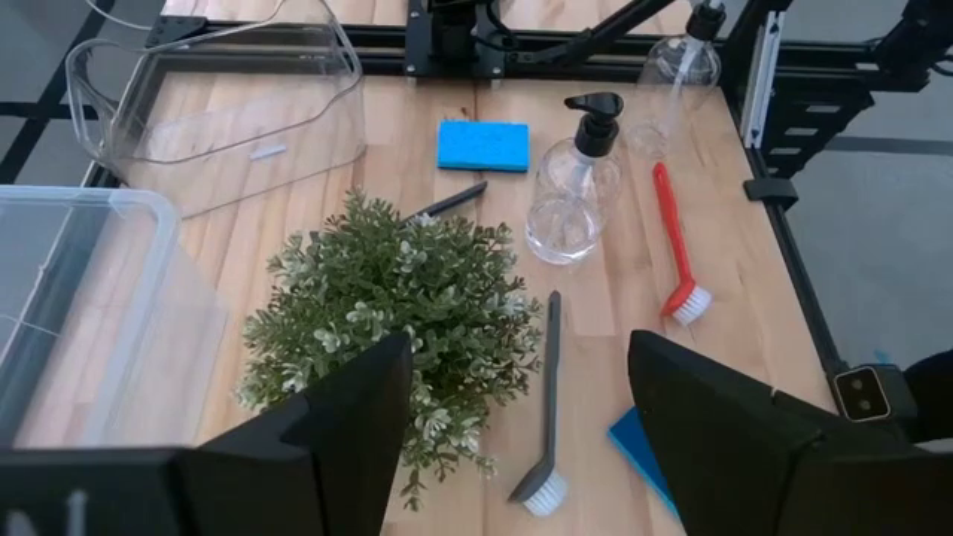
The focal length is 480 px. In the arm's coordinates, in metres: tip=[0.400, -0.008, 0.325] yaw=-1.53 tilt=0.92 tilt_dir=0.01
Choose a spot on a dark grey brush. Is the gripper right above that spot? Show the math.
Dark grey brush: at (550, 402)
Spot straight below the gripper: (477, 517)
Offset right in the image ≈ 0.064 m
Offset up in the image ≈ 0.091 m
Image right, in the arm's axes = (cos(yaw), sin(yaw)) = (cos(-1.53), sin(-1.53)) = (0.041, -0.999)
Image up, in the arm's axes = (-sin(yaw), cos(yaw)) = (0.999, 0.041)
Move = offset right · image right + offset up · image up = 0.064 · (0.041, -0.999) + 0.091 · (0.999, 0.041) = (0.094, -0.060) m
Target = tip + move = (0.400, -0.008) + (0.094, -0.060) = (0.494, -0.068) m
Length of the move = √(0.094² + (-0.060)²) = 0.112 m
Lined up (within 0.02 m)? 0.112 ≥ 0.02, so no
